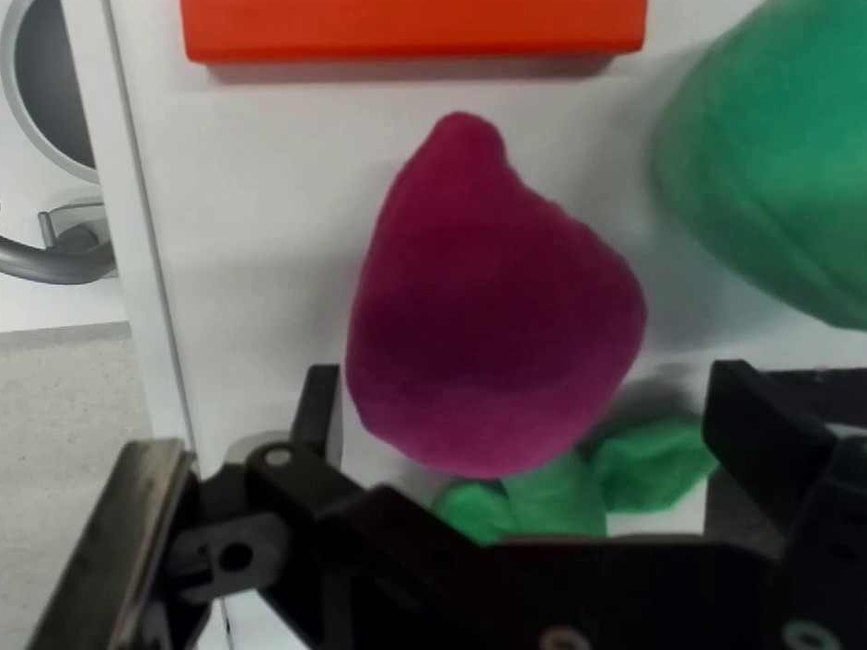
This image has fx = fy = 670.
(1) After turning this image a quarter turn clockwise, is the beetroot plushy below or above the green plush ball?
Solution: above
(2) If this photo were mirrored by mistake, on which side of the green plush ball would the beetroot plushy appear, right or left?
Solution: right
